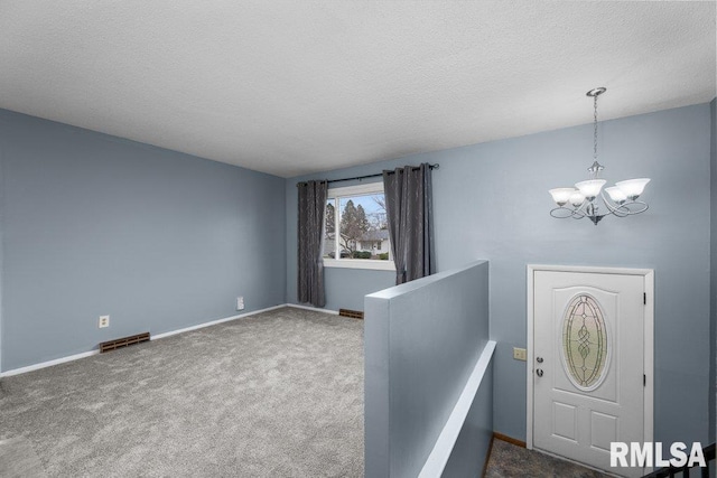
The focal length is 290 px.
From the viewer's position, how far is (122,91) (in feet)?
7.16

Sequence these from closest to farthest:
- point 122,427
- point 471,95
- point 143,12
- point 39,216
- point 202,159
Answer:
point 143,12 < point 122,427 < point 471,95 < point 39,216 < point 202,159

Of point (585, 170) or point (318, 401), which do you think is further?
point (585, 170)

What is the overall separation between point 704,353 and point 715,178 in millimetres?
1424

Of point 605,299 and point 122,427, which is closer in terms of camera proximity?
point 122,427

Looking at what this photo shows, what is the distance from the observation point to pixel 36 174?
267cm

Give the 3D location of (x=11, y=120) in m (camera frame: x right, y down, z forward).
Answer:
(-3.07, -1.05, 2.55)

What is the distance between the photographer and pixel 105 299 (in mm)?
3088

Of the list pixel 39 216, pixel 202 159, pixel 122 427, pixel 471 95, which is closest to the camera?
pixel 122 427

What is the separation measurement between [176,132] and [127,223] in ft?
3.92

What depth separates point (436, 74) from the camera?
196 cm

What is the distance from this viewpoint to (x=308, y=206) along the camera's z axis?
4.70 meters

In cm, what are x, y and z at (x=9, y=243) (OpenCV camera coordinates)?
(-307, 4, 253)

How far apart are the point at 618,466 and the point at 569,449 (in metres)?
0.37

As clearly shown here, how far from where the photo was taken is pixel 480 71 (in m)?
1.92

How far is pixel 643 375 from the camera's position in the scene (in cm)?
260

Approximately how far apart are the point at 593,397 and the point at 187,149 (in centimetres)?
525

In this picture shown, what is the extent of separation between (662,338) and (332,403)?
290 cm

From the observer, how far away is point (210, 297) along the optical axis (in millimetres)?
4012

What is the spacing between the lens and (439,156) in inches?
144

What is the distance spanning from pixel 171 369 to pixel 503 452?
11.0 ft

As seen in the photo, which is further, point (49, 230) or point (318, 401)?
point (49, 230)

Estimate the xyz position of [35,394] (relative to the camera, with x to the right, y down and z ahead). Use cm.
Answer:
(-235, 113, 209)
